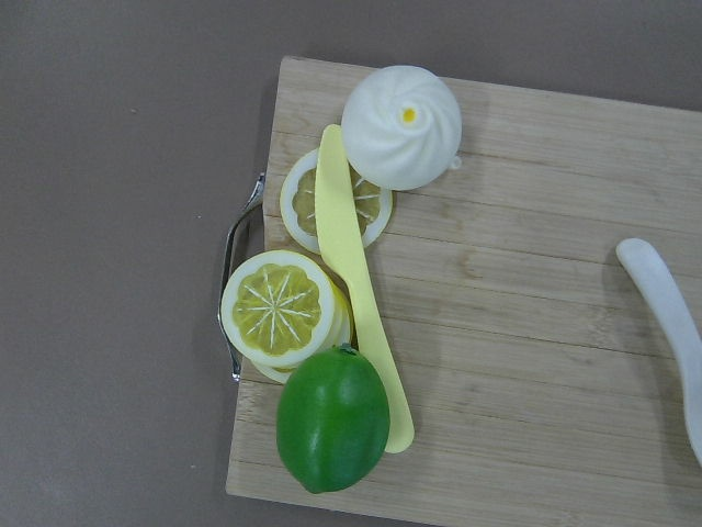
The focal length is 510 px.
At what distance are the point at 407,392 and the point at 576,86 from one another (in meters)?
0.196

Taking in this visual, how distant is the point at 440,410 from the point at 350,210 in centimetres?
12.0

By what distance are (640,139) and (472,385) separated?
162mm

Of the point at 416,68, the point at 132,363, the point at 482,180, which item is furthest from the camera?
the point at 132,363

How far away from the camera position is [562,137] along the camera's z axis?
0.909 feet

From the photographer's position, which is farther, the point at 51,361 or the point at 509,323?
the point at 51,361

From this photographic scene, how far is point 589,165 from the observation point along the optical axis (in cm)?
27.7

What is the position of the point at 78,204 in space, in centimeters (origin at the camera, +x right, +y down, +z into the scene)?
(-15.9, -3.6, 29.8)

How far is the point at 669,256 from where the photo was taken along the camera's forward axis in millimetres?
278

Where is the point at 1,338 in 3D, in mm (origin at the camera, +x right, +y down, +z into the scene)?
(-208, 43, 301)

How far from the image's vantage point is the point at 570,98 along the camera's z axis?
0.908 feet

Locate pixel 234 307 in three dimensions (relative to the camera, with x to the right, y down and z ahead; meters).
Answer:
(-0.061, 0.021, 0.264)

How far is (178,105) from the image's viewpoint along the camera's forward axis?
294 millimetres

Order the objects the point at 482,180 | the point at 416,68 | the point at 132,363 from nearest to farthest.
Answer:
1. the point at 416,68
2. the point at 482,180
3. the point at 132,363

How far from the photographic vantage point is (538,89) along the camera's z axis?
0.910 ft

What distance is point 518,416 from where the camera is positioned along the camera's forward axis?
0.920 feet

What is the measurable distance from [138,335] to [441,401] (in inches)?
7.02

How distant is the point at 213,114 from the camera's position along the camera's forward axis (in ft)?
0.963

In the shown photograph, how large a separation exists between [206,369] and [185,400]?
0.022 m

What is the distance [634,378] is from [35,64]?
38.4cm

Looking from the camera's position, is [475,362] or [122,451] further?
[122,451]

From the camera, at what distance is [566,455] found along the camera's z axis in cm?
28.0
